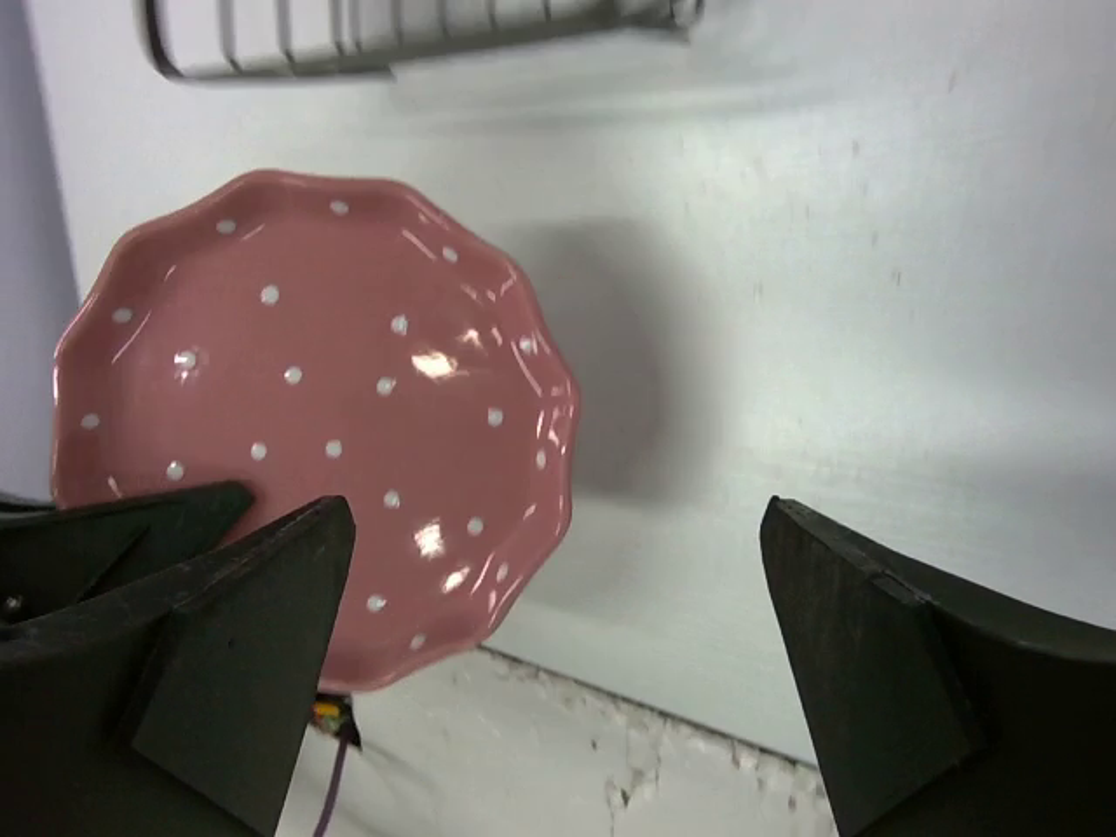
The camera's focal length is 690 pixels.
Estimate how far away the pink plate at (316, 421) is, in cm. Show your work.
Actual span ~ 19.3 cm
Opposite edges: (126, 236), (514, 597)
Span in the image = sqrt((514 - 126)**2 + (597 - 236)**2) = 530 px
Distance = focal length * actual span / span in the image = 690 * 19.3 / 530 = 25.1 cm
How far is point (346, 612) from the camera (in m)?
0.271
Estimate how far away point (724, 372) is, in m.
0.298
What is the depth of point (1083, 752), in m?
0.057
